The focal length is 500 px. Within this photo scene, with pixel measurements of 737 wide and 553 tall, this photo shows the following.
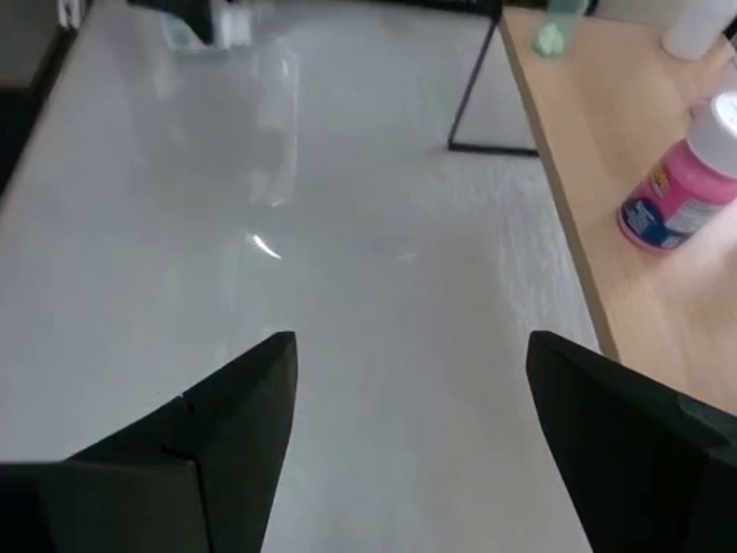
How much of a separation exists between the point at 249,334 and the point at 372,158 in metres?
0.212

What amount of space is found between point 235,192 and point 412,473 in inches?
10.67

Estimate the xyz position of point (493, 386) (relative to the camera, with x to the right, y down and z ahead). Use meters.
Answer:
(0.094, 0.082, 0.371)

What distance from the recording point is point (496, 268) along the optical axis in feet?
1.412

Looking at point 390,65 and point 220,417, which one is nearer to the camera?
point 220,417

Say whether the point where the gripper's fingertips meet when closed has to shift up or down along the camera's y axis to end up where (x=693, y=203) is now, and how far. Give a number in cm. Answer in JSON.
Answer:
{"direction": "up", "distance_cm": 5.2}

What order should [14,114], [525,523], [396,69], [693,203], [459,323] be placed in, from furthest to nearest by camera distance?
[396,69], [14,114], [459,323], [525,523], [693,203]

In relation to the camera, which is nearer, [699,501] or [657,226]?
[699,501]

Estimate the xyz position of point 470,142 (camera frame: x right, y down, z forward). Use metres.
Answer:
(0.106, -0.139, 0.513)

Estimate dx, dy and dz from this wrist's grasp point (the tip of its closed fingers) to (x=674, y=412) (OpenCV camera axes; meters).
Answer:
(0.031, 0.001, -0.039)

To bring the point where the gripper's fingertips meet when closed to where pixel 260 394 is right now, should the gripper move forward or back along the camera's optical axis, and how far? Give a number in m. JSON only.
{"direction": "back", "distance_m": 0.029}

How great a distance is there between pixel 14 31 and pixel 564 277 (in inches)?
89.84

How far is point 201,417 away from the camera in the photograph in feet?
0.224

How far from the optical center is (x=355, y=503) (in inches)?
12.43

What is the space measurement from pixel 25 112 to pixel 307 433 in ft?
1.254

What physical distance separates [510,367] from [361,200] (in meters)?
0.193

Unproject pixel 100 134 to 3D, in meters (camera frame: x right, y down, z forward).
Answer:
(-0.240, -0.127, 0.449)

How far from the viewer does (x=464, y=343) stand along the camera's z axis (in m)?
0.387

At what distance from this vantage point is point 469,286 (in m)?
0.417

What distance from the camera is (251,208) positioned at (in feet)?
1.408

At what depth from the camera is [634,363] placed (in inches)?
8.89

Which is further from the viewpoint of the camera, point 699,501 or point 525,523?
point 525,523

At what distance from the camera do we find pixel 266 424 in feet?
0.274

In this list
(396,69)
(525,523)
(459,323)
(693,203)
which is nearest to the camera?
(693,203)

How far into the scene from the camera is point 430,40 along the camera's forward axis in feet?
1.979

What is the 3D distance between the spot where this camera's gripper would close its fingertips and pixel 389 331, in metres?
0.276

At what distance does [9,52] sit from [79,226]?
1.942 m
